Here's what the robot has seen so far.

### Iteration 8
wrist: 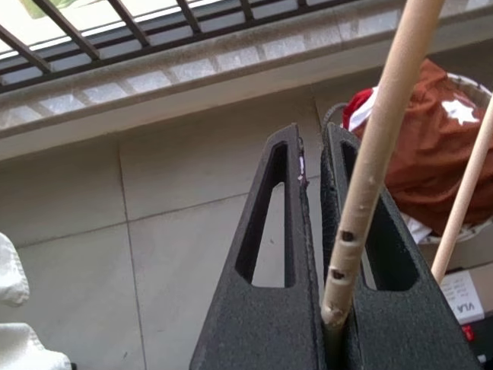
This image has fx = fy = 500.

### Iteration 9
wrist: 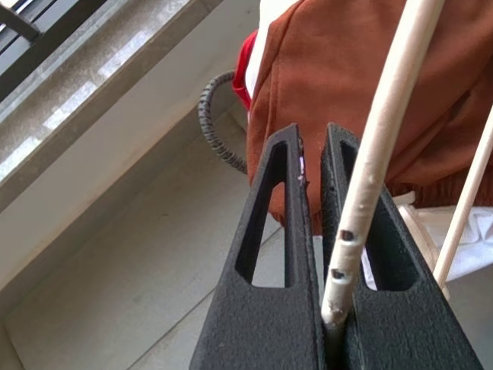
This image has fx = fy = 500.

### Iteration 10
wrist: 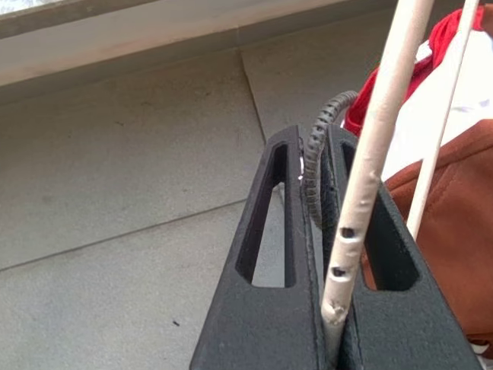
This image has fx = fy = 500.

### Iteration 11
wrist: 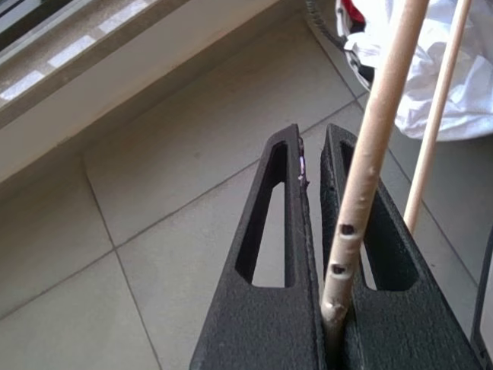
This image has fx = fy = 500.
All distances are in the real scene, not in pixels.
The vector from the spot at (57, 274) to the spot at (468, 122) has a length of 0.91 m.
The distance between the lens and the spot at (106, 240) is 1.10 m.
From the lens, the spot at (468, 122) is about 0.56 m away.
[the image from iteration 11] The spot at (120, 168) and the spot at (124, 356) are 0.39 m apart.
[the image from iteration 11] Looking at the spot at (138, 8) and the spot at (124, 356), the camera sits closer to the spot at (138, 8).
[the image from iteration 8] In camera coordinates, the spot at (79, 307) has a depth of 1.42 m.
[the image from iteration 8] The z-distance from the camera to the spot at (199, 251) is 1.38 m.
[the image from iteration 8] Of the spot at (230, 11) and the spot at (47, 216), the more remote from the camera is the spot at (47, 216).
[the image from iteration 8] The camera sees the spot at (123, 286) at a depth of 1.40 m.
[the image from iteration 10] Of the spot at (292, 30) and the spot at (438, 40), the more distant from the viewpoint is the spot at (292, 30).
